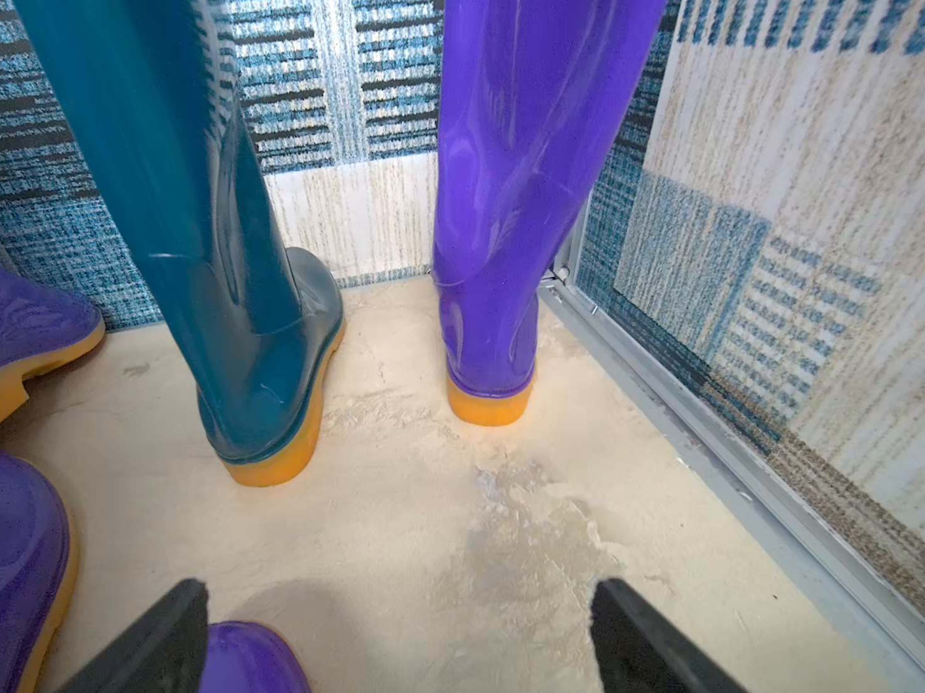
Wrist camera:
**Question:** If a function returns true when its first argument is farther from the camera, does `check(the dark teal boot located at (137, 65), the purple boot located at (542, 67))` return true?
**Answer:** No

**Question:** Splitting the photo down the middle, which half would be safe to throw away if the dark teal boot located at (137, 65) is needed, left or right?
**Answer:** Right

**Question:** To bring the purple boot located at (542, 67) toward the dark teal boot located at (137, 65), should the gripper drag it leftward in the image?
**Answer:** Yes

